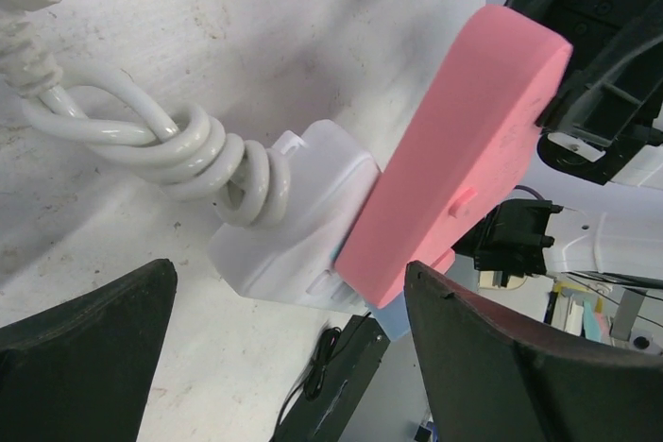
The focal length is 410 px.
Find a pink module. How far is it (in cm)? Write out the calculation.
Location: (458, 163)
Opposite edges: (380, 307), (534, 23)
Apparent size = sqrt((534 - 380)^2 + (307 - 23)^2) = 323 px
Real size ≈ 12.7 cm
Depth = focal length * real size / apparent size = 410 * 12.7 / 323 = 16.1 cm
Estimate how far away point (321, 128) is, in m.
0.163
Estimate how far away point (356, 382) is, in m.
0.462
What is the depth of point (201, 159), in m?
0.122
